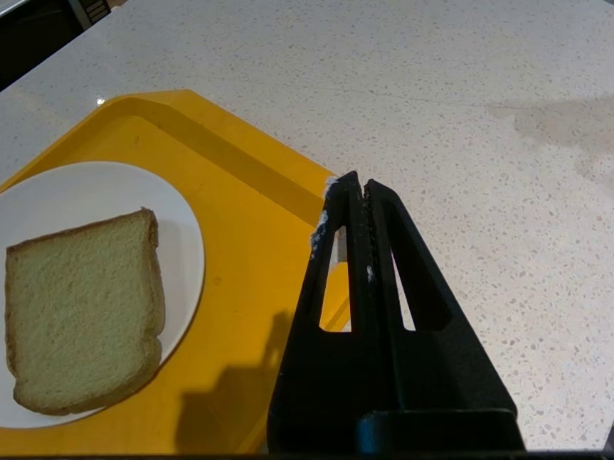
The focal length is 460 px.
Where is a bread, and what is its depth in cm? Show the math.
Position in the image: (82, 272)
Edges: (5, 320), (164, 306)
Span in the image = sqrt((164 - 5)^2 + (320 - 306)^2) = 160 px
Actual span ≈ 10.8 cm
Distance from the camera = focal length * actual span / span in the image = 460 * 10.8 / 160 = 31.1 cm
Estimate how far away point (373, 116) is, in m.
0.44
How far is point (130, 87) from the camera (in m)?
0.46
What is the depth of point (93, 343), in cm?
30.6
